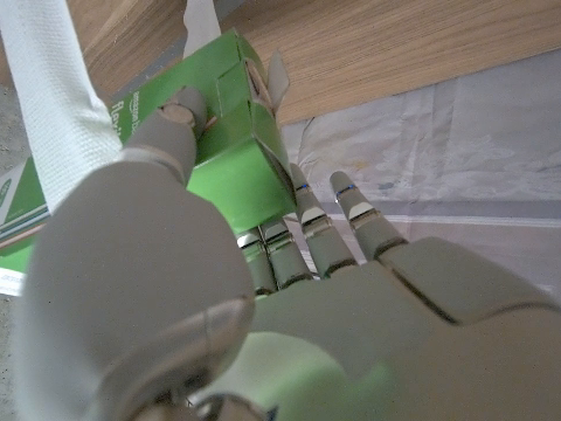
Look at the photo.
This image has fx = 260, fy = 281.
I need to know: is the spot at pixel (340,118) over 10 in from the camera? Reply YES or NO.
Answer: YES
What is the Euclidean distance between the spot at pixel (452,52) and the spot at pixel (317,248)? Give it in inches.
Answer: Straight line: 15.3 in.
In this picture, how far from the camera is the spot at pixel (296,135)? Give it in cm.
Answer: Around 57.1 cm.
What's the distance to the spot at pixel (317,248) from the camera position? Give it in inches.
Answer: It's 4.5 in away.
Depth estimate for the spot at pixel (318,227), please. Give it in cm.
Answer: Approximately 12.1 cm.
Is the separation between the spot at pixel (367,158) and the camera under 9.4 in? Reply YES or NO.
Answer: NO
